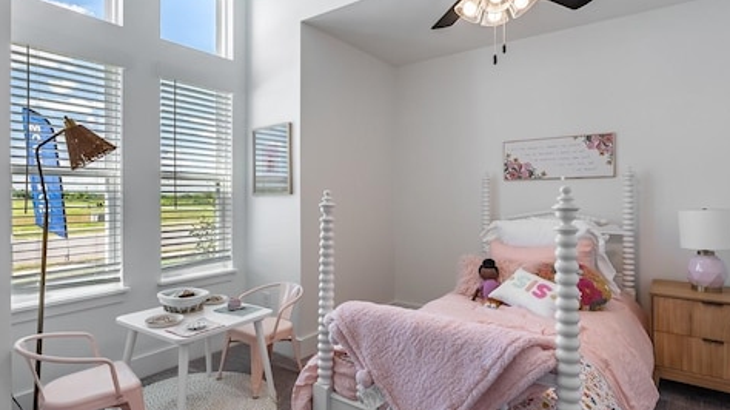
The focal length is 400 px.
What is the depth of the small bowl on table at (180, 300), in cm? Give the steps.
Edges: (157, 298), (210, 295)
Real size: about 31.1 cm
Size in pixels = sqrt((210 - 157)^2 + (298 - 295)^2) = 53 px
Depth = focal length * real size / size in pixels = 400 * 31.1 / 53 = 234.7 cm
